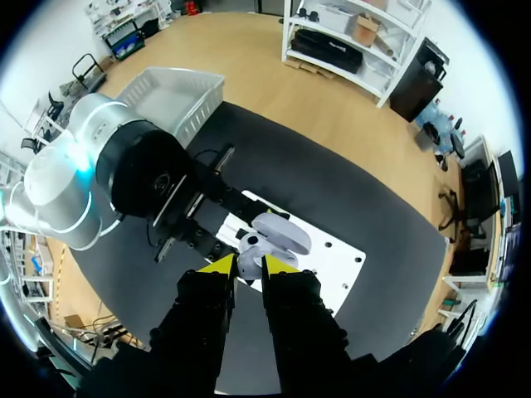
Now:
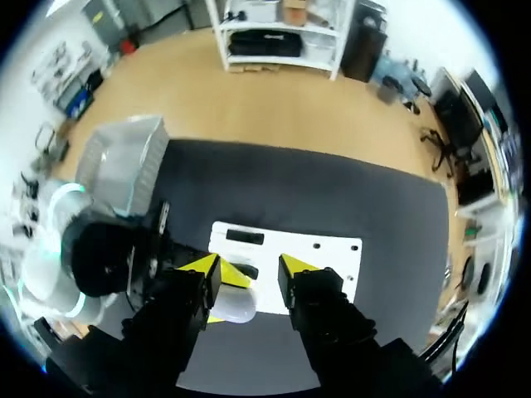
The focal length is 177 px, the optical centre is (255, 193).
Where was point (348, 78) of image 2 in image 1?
[393, 111]
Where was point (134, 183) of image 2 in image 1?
[179, 127]
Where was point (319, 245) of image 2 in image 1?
[330, 245]
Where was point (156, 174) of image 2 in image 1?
[199, 128]
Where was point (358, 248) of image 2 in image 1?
[361, 261]
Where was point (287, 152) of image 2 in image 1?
[329, 153]
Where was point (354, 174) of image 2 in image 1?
[378, 195]
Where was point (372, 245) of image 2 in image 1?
[372, 265]
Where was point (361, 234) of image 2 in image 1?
[366, 250]
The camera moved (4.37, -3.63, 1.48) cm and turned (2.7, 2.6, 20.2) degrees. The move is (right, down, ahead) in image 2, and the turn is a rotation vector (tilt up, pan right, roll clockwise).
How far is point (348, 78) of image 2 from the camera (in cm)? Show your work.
Match in image 1: (393, 111)
Lens distortion: too large to triangulate
Depth by eye ≈ 144.2 cm
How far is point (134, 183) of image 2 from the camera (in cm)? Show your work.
Match in image 1: (179, 127)
Lens distortion: too large to triangulate
Depth by eye ≈ 29.6 cm
